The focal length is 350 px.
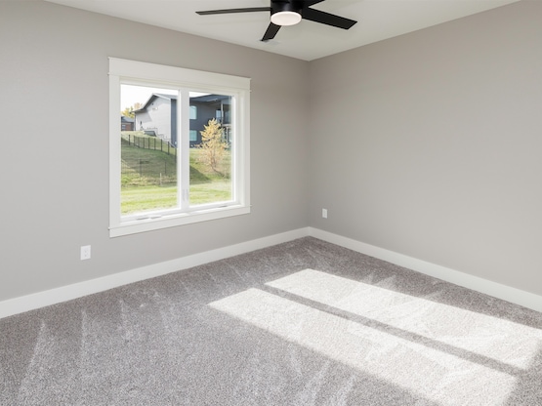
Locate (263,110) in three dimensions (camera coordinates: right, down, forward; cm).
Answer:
(-10, -113, 426)

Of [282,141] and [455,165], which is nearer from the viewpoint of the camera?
[455,165]

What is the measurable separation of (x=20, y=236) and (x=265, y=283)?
6.83ft

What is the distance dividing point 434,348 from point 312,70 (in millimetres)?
3641

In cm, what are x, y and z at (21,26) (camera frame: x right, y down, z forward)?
(-186, -131, 251)

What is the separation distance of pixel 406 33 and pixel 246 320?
3.19 m

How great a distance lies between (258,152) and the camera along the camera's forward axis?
4.27m

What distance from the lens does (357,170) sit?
4.27 meters

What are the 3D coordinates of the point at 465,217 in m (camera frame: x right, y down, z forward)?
(1.80, 0.13, 3.32)

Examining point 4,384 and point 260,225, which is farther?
point 260,225

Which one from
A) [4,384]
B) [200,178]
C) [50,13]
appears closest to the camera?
[4,384]

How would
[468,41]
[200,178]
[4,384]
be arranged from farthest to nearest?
[200,178], [468,41], [4,384]

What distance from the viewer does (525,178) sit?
2905mm

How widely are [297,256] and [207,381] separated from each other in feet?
7.69

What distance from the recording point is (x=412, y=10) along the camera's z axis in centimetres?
299

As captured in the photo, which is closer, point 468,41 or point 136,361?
point 136,361

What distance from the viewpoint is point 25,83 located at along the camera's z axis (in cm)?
256

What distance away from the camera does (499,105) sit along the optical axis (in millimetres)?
3014

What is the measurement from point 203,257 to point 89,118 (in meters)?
1.80

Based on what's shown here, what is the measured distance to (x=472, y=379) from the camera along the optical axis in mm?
2017

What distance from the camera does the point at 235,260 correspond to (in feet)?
13.0

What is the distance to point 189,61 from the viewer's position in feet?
11.5

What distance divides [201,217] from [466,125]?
2.73 meters
